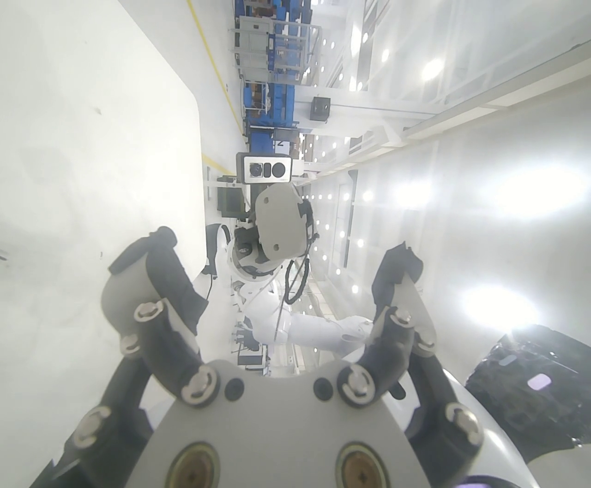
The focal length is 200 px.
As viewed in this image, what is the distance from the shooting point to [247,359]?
5.057 metres

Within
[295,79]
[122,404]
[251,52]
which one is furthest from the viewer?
[295,79]

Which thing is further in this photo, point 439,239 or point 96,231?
point 439,239

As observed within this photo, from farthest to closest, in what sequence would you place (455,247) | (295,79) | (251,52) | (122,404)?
(295,79) → (251,52) → (455,247) → (122,404)

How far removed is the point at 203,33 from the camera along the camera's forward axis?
2457 millimetres

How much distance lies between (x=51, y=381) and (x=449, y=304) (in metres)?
4.996

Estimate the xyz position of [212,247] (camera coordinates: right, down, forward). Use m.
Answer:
(-0.891, 0.068, 2.537)

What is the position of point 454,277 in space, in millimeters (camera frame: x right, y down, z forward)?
(3121, 634, 3771)

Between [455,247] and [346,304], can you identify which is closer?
[455,247]

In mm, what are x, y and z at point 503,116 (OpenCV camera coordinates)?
(3511, -2022, 3300)

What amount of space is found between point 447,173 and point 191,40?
4.595 meters

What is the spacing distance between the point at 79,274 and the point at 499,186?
4841 mm

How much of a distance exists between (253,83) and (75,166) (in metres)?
5.644

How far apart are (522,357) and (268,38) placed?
18.388 ft

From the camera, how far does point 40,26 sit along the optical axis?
222mm

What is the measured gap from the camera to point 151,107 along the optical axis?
1.392 ft

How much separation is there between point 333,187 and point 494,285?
4860mm

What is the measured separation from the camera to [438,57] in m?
3.845

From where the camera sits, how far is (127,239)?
36.4 centimetres

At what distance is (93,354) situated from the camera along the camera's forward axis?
0.972 feet

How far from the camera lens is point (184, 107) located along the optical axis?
0.579 metres

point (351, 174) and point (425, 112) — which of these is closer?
point (425, 112)

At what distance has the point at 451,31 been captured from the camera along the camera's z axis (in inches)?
143.68
